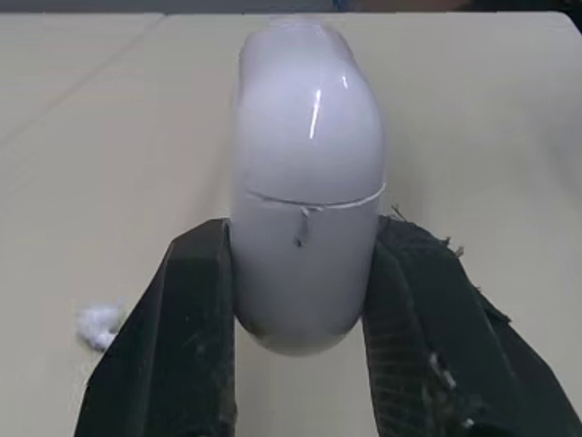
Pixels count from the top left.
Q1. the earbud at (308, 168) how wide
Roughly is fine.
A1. 0.02 meters

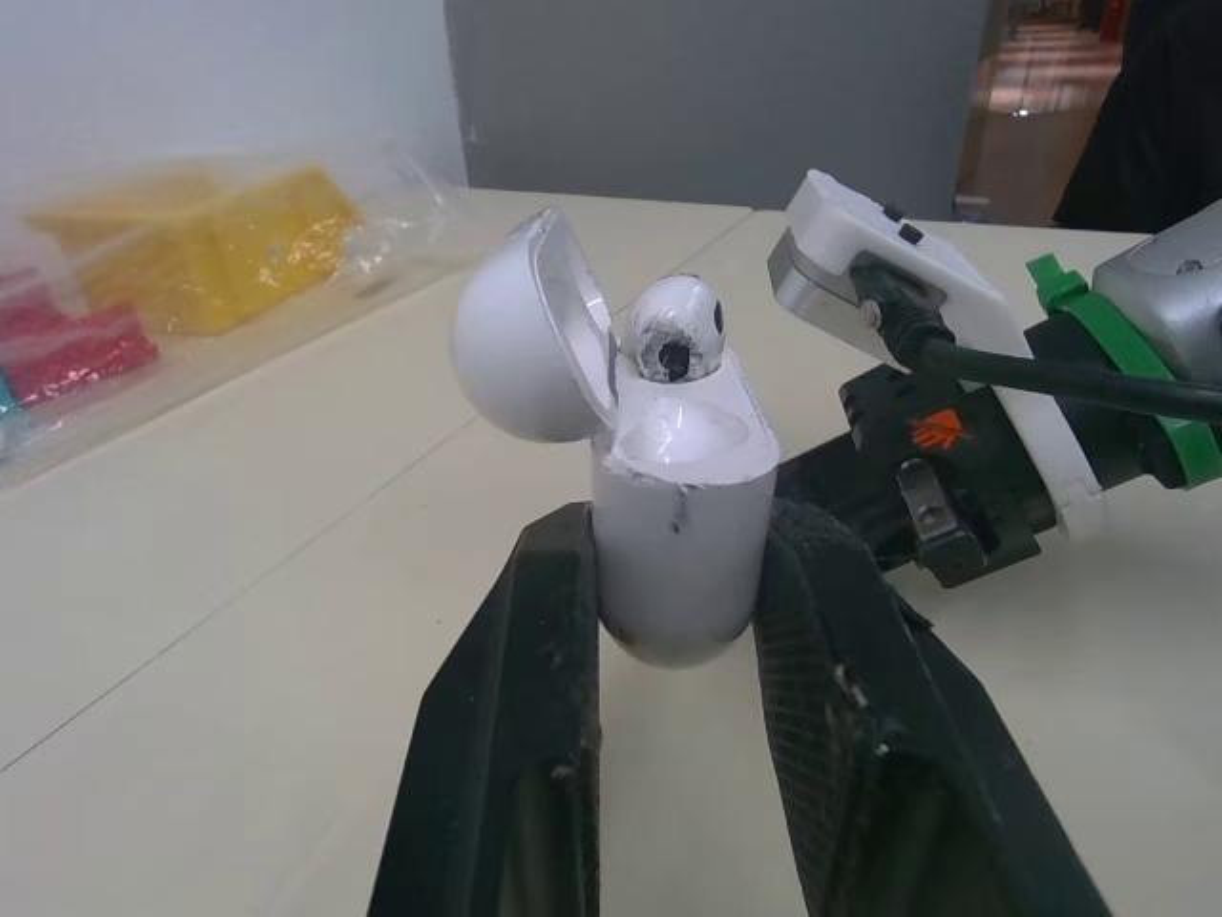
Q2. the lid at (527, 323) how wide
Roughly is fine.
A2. 0.02 meters

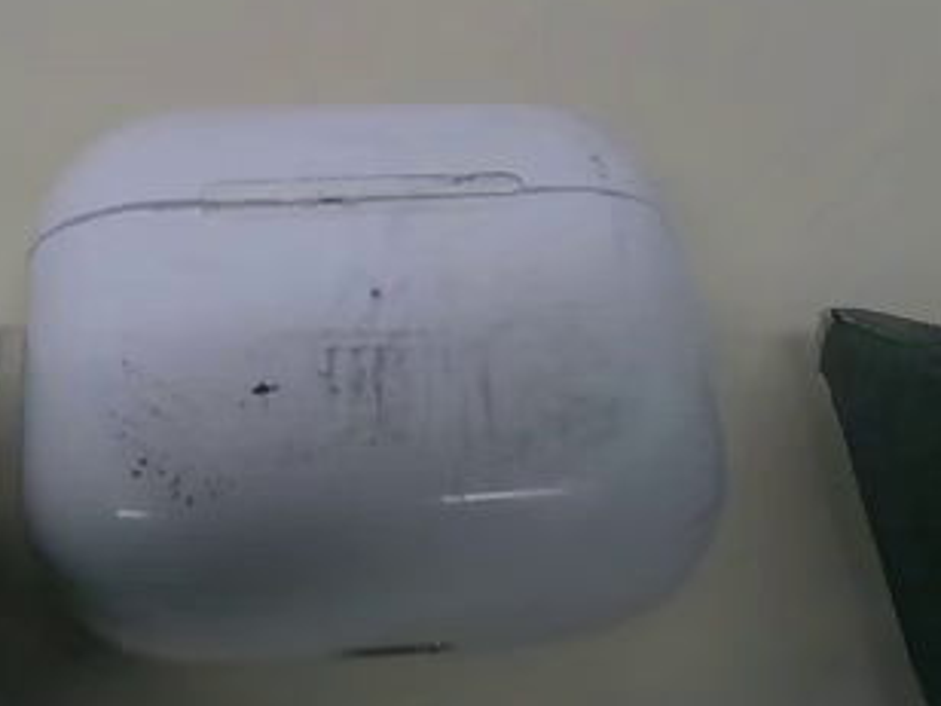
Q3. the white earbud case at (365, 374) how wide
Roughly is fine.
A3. 0.05 meters

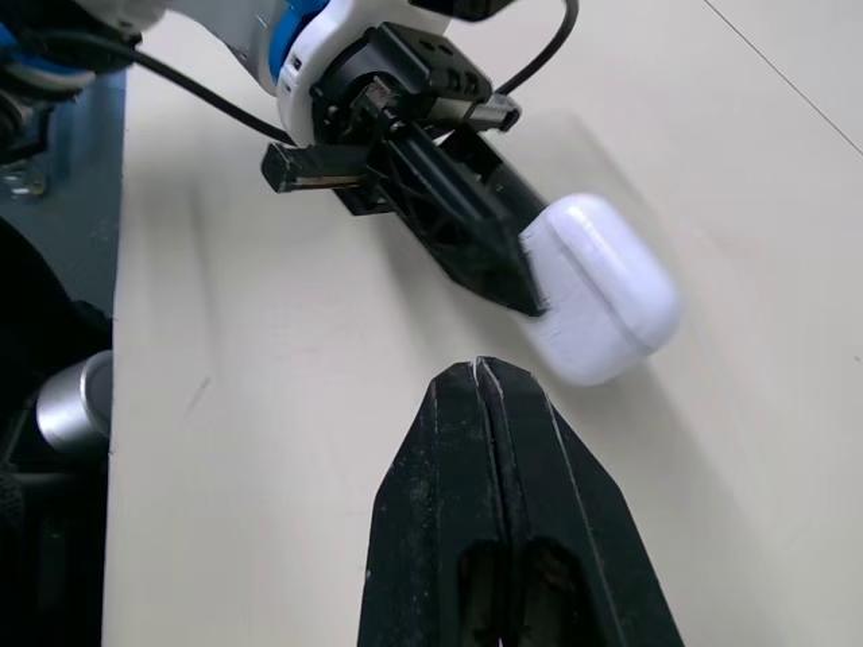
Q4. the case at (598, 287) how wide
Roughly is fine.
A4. 0.04 meters

